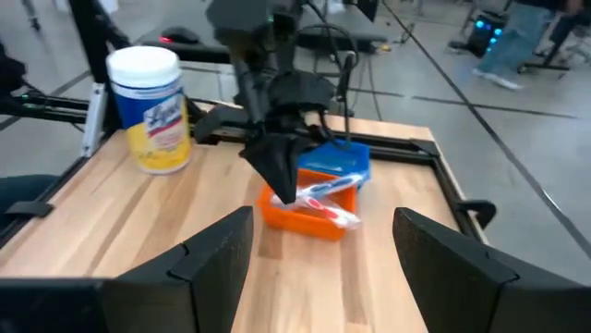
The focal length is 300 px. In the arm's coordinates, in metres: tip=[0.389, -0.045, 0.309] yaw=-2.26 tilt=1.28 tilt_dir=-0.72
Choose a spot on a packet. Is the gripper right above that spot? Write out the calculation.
Packet: pixel (318, 200)
Spot straight below the gripper: below the picture
Offset right in the picture ~ 0.052 m
Offset up in the picture ~ 0.277 m
Picture right, in the arm's axes = (cos(yaw), sin(yaw)) = (cos(-2.26), sin(-2.26)) = (-0.636, -0.772)
Picture up, in the arm's axes = (-sin(yaw), cos(yaw)) = (0.772, -0.636)
Move = offset right * picture right + offset up * picture up = 0.052 * (-0.636, -0.772) + 0.277 * (0.772, -0.636) = (0.181, -0.216) m
Goal = tip + move = (0.389, -0.045) + (0.181, -0.216) = (0.570, -0.261) m
Distance to move = sqrt(0.181**2 + (-0.216)**2) = 0.282 m
Lined up (within 0.02 m)? 0.282 >= 0.02, so no
